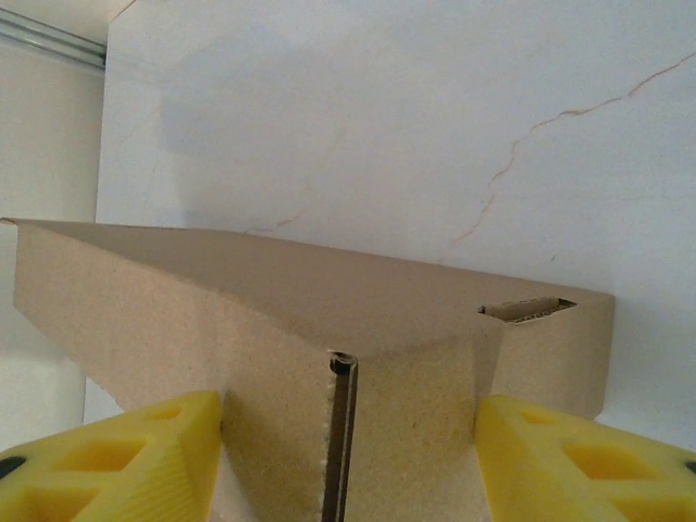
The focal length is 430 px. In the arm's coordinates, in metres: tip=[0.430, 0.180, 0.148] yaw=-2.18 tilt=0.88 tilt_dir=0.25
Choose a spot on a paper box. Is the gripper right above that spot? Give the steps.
Paper box: pixel (273, 295)
Going straight down, the gripper lands at: (352, 413)
Error right in the picture: about -0.023 m
Error up in the picture: about 0.026 m
Picture right, in the arm's axes = (cos(yaw), sin(yaw)) = (cos(-2.18), sin(-2.18)) = (-0.572, -0.820)
Picture up, in the arm's axes = (-sin(yaw), cos(yaw)) = (0.820, -0.572)
Move = error right * picture right + error up * picture up = -0.023 * (-0.572, -0.820) + 0.026 * (0.820, -0.572) = (0.034, 0.004) m
Goal = tip + move = (0.430, 0.180) + (0.034, 0.004) = (0.464, 0.184) m
Distance to move = sqrt(0.034^2 + 0.004^2) = 0.034 m
Lined up (within 0.02 m)? 0.034 >= 0.02, so no
